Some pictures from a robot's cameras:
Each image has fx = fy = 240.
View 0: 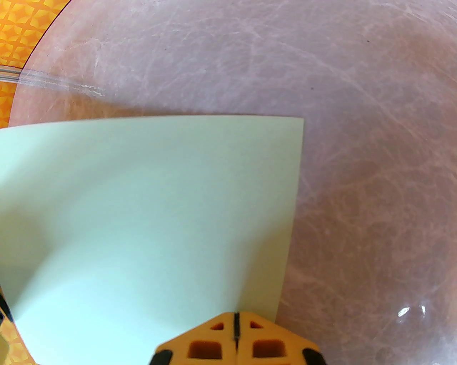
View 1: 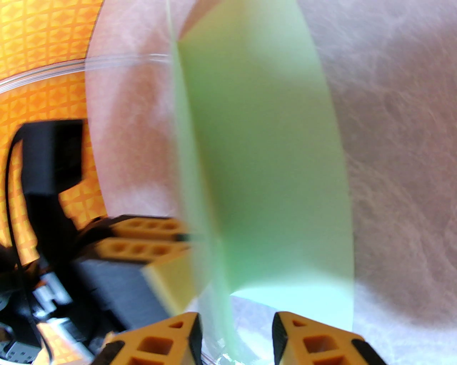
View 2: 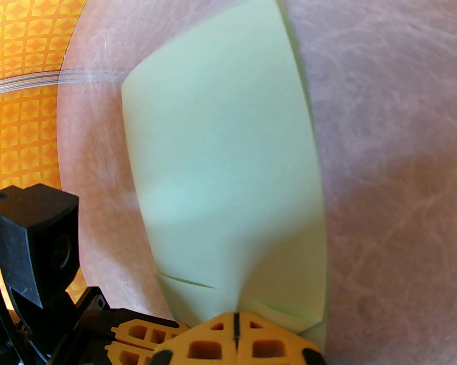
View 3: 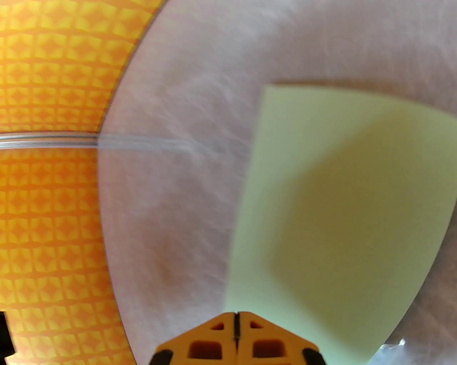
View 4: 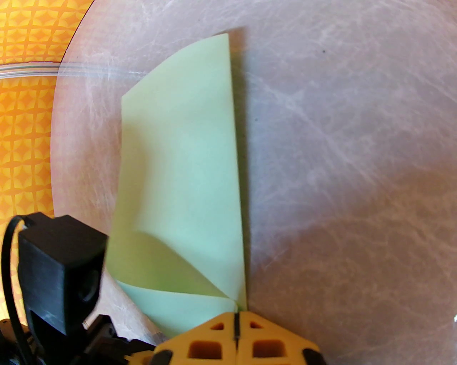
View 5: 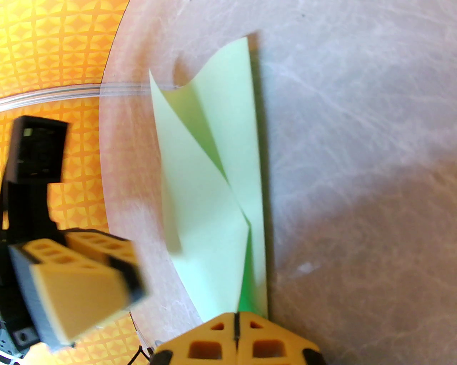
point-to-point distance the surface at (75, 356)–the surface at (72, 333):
32 inches
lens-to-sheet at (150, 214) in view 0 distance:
4 inches
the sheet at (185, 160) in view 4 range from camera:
4 inches
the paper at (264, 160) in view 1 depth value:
5 inches
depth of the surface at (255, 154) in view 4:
3 inches
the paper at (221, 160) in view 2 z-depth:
3 inches
